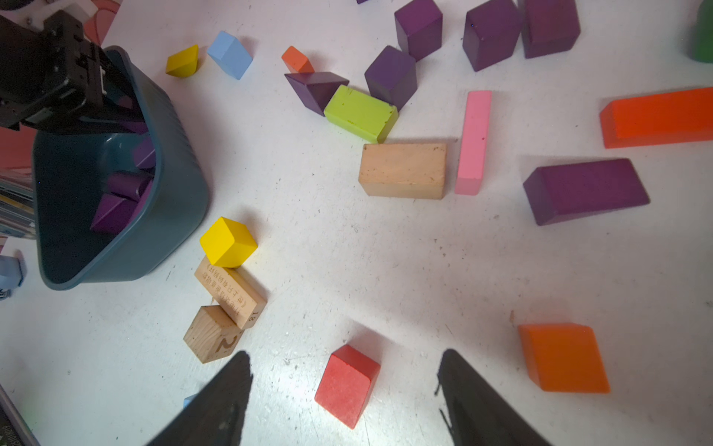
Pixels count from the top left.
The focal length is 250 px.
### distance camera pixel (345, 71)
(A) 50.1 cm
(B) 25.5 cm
B

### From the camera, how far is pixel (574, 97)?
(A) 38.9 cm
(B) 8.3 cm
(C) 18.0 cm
C

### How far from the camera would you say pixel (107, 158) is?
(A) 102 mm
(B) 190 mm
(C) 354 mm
C

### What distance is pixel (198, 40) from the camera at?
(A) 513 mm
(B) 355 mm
B

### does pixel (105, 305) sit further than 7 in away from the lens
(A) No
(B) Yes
B

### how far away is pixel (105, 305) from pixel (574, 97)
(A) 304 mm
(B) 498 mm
B

